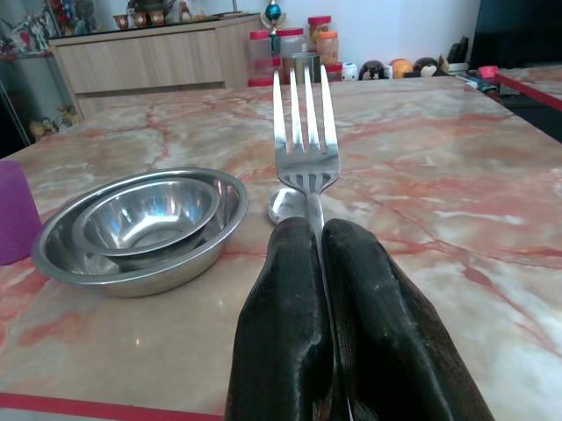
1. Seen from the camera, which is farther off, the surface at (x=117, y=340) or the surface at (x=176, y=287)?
surface at (x=176, y=287)
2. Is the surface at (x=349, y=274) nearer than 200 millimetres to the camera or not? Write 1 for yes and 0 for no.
1
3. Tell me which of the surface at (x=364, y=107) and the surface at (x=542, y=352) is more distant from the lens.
surface at (x=364, y=107)
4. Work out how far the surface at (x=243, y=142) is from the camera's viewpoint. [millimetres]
569
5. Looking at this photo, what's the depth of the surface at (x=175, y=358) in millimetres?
222
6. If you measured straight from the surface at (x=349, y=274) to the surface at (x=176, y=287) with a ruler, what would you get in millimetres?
233
